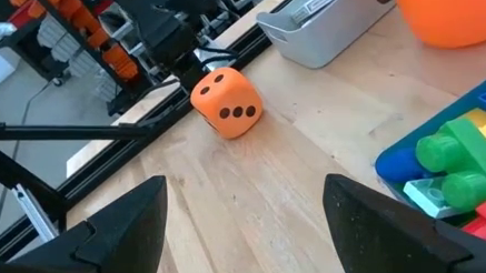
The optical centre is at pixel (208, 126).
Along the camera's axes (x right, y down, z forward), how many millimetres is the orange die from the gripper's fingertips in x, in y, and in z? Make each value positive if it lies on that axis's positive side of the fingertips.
[14, -59, 403]
